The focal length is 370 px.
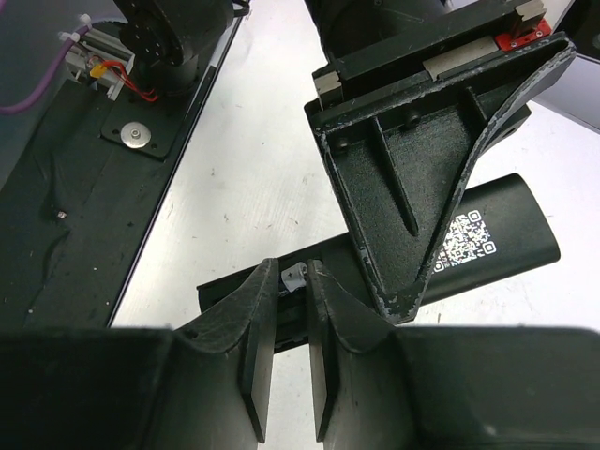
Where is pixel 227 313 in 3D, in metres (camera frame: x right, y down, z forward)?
(-0.017, 0.022, 0.090)

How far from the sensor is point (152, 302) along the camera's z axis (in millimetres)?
356

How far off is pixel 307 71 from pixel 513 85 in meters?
0.367

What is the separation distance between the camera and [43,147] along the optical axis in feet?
1.177

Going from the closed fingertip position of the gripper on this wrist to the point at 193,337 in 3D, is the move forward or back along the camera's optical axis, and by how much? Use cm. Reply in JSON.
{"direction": "back", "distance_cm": 7.7}

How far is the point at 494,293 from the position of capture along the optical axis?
0.479 m

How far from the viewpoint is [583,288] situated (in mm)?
529

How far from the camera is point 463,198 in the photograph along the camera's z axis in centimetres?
15.5

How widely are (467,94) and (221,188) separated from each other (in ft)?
0.988

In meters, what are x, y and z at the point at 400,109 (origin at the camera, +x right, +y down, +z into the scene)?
(0.040, -0.044, 0.143)

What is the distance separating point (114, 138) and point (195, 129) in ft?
0.274

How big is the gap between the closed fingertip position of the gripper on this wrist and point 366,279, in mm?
31

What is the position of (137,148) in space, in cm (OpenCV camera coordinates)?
(-16.7, -7.8, 38.2)

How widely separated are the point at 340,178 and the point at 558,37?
3.77 inches

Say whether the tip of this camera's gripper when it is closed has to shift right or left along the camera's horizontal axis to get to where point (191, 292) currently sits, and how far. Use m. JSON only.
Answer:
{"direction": "left", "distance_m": 0.104}

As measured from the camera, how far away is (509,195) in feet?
0.500

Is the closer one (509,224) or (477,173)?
(509,224)

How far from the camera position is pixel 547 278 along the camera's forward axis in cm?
51.2

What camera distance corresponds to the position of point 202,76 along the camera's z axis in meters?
0.425

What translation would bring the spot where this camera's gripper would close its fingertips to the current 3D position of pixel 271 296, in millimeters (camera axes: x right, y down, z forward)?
(-6, 5, -30)

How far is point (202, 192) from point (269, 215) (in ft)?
0.250

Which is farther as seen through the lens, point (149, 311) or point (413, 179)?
point (149, 311)

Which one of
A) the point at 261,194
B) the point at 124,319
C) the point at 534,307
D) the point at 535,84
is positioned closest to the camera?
the point at 535,84

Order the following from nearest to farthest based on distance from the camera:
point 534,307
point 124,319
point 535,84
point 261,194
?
1. point 535,84
2. point 124,319
3. point 261,194
4. point 534,307

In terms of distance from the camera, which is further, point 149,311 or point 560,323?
point 560,323

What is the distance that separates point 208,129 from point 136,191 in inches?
4.18

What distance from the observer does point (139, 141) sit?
0.384m
